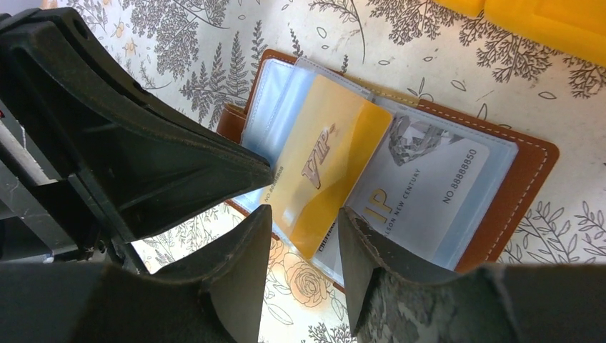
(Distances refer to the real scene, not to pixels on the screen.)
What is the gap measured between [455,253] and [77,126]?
16.3 centimetres

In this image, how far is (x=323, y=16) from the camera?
0.17m

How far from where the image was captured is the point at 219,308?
0.06 metres

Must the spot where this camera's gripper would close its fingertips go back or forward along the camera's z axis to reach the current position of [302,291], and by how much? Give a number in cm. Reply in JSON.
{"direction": "forward", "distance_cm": 3.3}

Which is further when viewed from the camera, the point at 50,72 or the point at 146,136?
the point at 146,136

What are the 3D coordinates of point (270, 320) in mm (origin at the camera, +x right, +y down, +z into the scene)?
(-23, 92, 196)

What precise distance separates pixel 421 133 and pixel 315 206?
65 millimetres

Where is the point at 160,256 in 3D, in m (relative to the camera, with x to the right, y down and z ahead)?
(-0.123, 0.069, 0.259)

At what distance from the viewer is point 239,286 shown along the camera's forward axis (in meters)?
0.08

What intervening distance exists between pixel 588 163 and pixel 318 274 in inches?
5.18

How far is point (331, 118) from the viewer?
15.7 cm

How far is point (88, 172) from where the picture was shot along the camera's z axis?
0.13 meters

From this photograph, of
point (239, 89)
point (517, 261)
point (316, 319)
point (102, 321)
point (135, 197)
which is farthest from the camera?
point (239, 89)

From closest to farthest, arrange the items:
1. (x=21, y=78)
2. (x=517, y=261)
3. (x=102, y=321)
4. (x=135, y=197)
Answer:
(x=102, y=321) → (x=21, y=78) → (x=517, y=261) → (x=135, y=197)

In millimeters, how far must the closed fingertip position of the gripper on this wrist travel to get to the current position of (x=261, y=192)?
46

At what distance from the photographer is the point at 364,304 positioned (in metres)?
0.08

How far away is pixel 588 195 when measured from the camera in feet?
0.37

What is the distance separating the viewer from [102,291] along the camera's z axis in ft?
0.11

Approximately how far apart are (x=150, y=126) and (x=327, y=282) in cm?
12.1

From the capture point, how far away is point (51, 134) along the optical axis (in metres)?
0.11

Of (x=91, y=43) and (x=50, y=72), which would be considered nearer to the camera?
(x=50, y=72)

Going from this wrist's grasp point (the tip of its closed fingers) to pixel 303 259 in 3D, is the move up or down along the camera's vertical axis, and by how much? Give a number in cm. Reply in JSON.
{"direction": "down", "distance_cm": 3.1}

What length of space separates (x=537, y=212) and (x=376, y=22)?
0.12 m

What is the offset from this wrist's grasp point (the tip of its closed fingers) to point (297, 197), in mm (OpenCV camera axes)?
(-4, -6, 21)

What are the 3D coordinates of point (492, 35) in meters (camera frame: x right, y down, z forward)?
(0.080, -0.060, 0.130)

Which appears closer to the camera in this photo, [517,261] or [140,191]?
[517,261]

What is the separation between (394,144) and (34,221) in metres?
0.15
